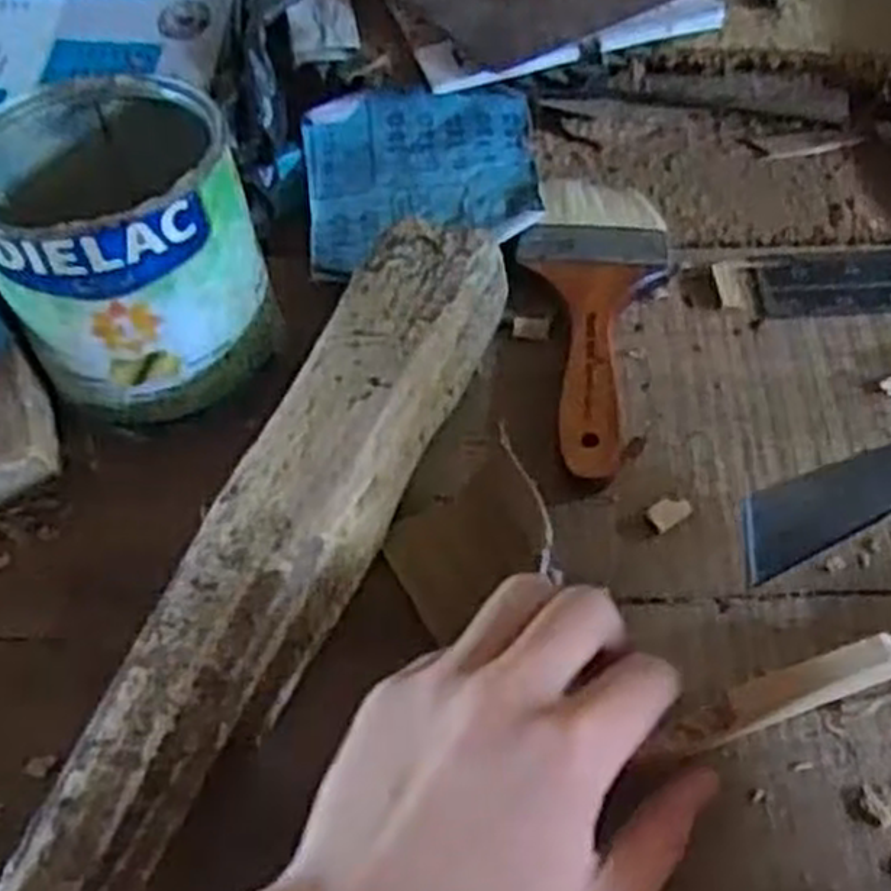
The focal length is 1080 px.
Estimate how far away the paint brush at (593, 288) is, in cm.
48.2
